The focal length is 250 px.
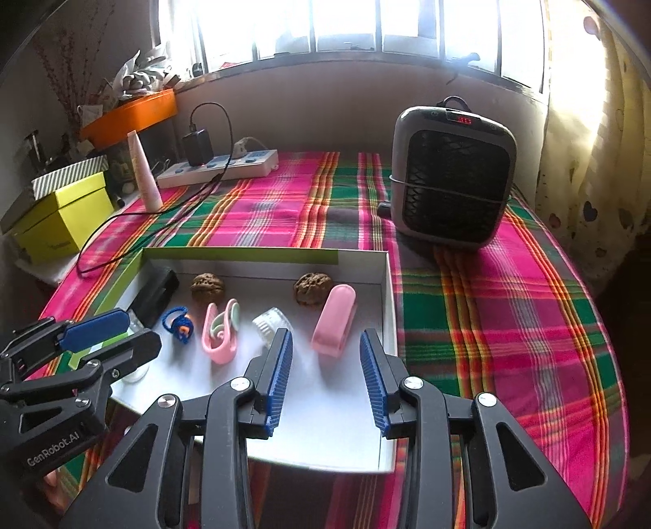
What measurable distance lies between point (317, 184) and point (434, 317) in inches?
10.11

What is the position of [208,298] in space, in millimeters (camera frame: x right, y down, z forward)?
(-92, 20, 184)

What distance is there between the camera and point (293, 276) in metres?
0.21

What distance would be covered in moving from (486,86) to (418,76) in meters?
0.16

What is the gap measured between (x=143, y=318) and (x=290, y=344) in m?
0.14

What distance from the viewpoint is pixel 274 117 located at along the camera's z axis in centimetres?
48.1

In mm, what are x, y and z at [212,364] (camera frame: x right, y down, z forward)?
(-80, 66, 159)

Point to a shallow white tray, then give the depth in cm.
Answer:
(264,260), 20.0 cm

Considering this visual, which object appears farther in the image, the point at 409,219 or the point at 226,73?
the point at 226,73

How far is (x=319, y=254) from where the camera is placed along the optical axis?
0.19 metres

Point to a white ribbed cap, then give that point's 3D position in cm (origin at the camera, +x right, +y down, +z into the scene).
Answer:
[271,320], at (-3.3, 3.0, 15.4)

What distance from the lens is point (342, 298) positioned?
0.541ft

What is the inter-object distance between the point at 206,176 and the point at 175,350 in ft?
1.12

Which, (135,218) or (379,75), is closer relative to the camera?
(135,218)

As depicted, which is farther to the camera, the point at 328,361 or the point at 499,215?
the point at 499,215

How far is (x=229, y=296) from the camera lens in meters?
0.20

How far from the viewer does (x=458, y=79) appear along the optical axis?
1.150ft

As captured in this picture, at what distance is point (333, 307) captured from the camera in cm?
16.1

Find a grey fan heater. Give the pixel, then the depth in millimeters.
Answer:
[451, 175], 182 millimeters

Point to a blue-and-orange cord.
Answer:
[179,323]

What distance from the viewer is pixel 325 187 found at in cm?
34.2
